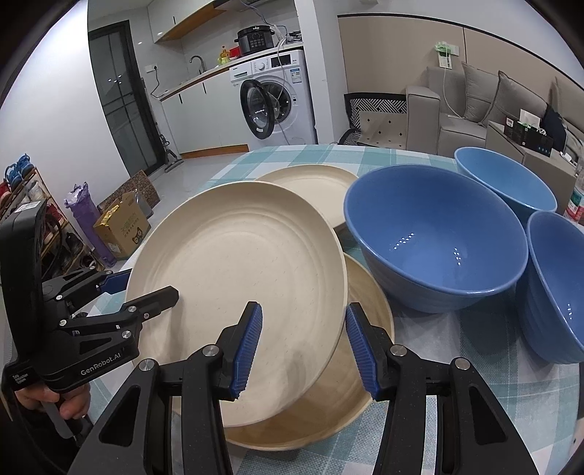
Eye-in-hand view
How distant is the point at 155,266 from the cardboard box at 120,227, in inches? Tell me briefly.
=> Around 49 inches, point to point.
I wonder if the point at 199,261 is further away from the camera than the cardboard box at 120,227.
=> nope
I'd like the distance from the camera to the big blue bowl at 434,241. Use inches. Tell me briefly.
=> Roughly 8 inches.
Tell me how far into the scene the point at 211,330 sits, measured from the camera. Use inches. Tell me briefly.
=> Estimated at 6 inches.
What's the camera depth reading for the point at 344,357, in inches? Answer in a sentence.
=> The point at 344,357 sits about 6 inches away.
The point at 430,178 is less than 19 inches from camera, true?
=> yep
